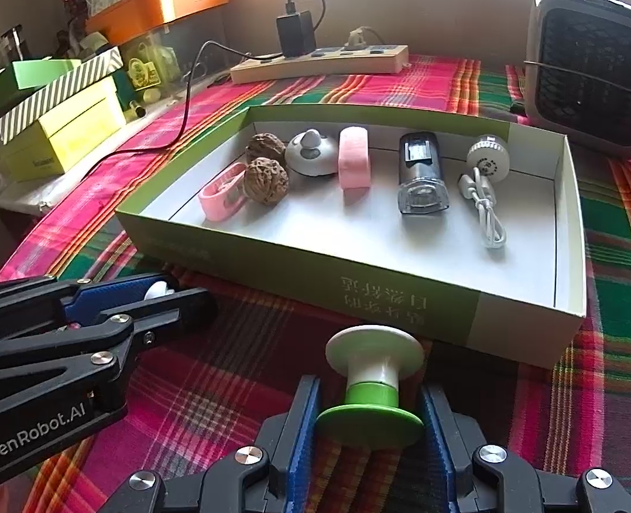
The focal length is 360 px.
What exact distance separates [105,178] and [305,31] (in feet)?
1.069

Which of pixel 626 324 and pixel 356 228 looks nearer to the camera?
pixel 626 324

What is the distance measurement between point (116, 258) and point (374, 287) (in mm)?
193

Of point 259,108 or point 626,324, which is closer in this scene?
point 626,324

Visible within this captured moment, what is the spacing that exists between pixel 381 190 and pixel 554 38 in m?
0.187

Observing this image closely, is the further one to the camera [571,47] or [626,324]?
[571,47]

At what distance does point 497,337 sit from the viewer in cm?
11.5

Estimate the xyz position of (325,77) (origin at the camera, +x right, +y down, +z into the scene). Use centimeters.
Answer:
(0.6, -23.4, 43.1)

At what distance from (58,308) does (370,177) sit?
17.7 centimetres

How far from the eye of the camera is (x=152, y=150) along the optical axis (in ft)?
1.178

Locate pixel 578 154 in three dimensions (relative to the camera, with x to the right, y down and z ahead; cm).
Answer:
(20.1, -8.8, 22.0)

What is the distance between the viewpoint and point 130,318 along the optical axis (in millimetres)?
110

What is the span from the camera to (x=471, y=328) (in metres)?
0.118

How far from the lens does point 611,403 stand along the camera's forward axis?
0.315 ft

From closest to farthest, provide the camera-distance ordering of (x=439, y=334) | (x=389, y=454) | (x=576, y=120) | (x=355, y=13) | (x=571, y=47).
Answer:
(x=389, y=454) < (x=439, y=334) < (x=571, y=47) < (x=576, y=120) < (x=355, y=13)

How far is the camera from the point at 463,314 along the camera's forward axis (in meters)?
0.115

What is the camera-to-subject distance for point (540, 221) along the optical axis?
17.1cm

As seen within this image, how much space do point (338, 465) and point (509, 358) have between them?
76mm

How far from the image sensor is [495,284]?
14.8 centimetres

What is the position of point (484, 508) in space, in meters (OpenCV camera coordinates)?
(0.034, 0.052, 0.055)

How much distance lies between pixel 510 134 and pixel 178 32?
0.589 meters

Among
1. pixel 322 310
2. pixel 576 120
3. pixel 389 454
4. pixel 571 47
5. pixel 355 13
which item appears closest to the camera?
pixel 389 454

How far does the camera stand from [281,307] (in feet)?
0.542
